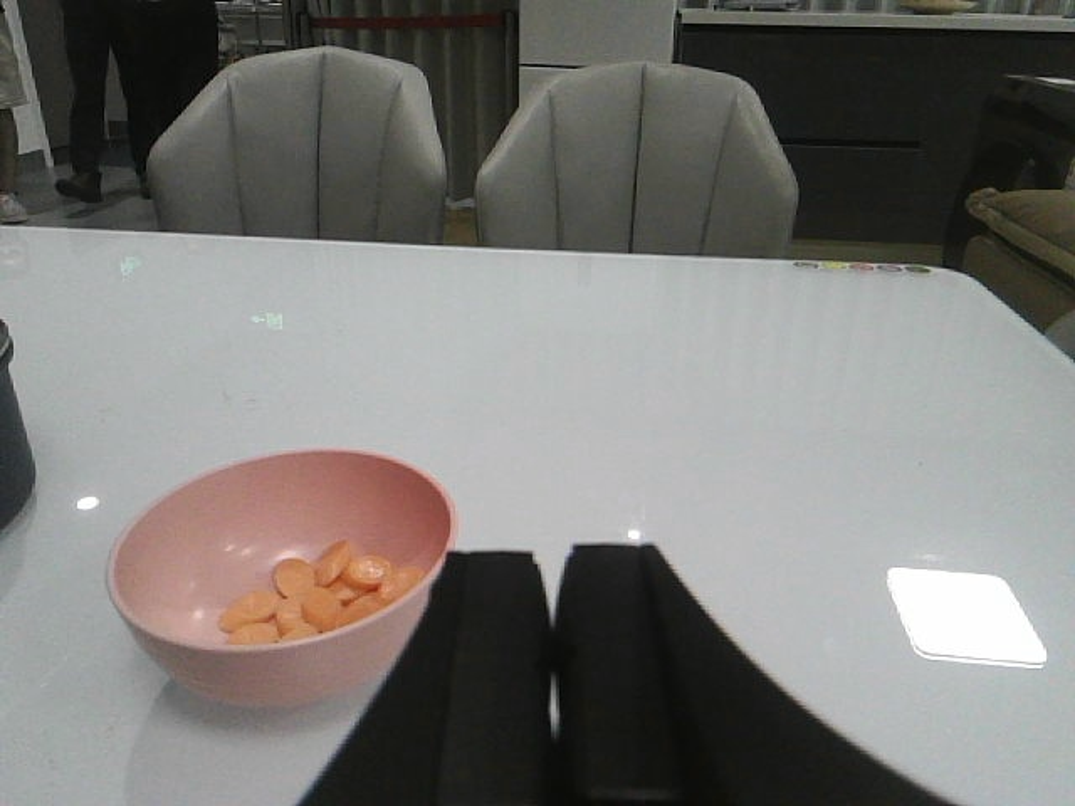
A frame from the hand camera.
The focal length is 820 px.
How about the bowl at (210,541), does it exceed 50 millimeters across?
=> yes
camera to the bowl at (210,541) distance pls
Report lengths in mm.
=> 371 millimeters
